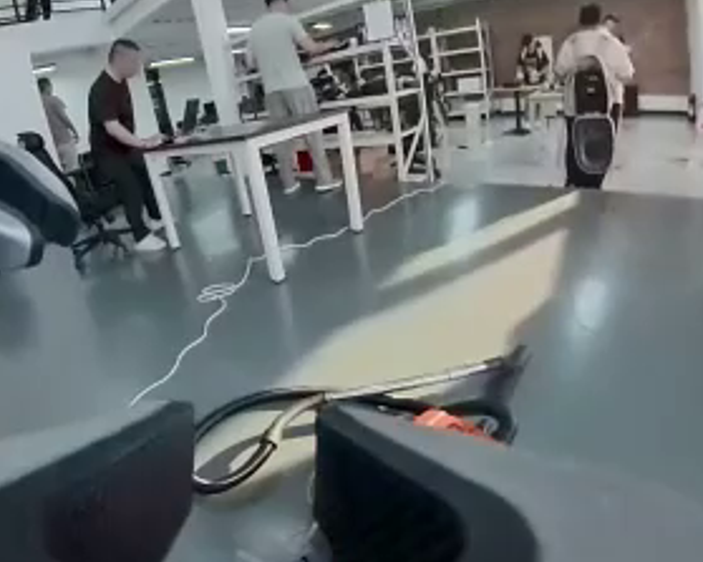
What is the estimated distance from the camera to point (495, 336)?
1287 mm

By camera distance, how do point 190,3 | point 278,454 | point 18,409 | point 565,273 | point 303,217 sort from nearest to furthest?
point 278,454
point 18,409
point 565,273
point 303,217
point 190,3

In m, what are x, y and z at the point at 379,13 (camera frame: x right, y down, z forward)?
(0.284, -1.882, 2.357)

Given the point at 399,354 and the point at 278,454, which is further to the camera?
the point at 399,354

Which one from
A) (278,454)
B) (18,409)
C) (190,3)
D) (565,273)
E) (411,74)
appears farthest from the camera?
(190,3)

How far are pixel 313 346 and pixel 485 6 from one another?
6.80 meters

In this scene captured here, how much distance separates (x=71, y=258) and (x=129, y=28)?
3532mm

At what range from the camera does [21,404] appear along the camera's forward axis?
109.6 cm

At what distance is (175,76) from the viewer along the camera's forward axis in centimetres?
598.0

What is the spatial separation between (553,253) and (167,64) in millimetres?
7126

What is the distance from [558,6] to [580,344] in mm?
6472

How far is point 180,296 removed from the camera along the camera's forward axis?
1.75 metres

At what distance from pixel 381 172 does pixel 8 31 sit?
15.647 ft

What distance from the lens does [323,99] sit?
10.369 feet

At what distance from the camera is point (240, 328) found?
1.47m

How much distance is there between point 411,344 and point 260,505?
0.70 m

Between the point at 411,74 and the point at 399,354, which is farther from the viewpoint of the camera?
the point at 411,74

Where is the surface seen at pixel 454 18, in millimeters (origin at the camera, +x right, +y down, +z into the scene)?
(2048, -4484, 5845)

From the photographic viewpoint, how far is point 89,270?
214.6cm

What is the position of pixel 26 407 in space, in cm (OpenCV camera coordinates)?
(-116.2, 53.1, 108.4)

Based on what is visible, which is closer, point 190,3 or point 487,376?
point 487,376

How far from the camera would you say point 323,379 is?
1202 millimetres

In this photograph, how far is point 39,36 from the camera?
120.96 inches
